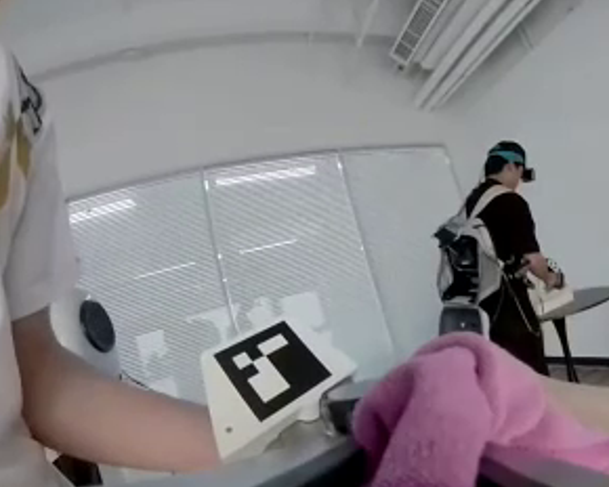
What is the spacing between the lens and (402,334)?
236.0cm

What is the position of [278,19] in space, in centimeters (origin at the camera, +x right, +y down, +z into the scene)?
(-31.8, -188.8, 252.8)

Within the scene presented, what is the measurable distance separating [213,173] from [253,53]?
3.911 ft

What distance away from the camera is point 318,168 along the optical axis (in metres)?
2.628

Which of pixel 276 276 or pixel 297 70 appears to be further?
pixel 297 70

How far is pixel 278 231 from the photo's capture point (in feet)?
8.133

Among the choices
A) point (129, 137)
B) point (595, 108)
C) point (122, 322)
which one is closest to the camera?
point (595, 108)

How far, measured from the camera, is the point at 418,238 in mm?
2559

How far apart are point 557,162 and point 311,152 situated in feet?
6.341

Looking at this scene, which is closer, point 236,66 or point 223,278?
point 223,278

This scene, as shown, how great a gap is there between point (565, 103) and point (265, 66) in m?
2.466

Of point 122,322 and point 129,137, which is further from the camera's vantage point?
point 129,137

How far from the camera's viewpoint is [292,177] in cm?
259.2

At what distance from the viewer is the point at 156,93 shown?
2.616 metres

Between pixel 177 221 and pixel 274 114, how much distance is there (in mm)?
1148

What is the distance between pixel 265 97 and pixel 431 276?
2.072 meters

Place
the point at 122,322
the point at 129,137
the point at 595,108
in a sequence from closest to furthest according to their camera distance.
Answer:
1. the point at 595,108
2. the point at 122,322
3. the point at 129,137

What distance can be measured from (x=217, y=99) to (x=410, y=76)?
72.13 inches

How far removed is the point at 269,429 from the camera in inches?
6.07

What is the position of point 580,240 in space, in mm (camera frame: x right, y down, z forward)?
(1906, -74, 1676)

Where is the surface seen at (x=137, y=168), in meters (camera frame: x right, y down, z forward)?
(-1.308, -0.581, 2.486)

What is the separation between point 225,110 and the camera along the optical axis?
2640mm

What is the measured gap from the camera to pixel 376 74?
9.465 feet
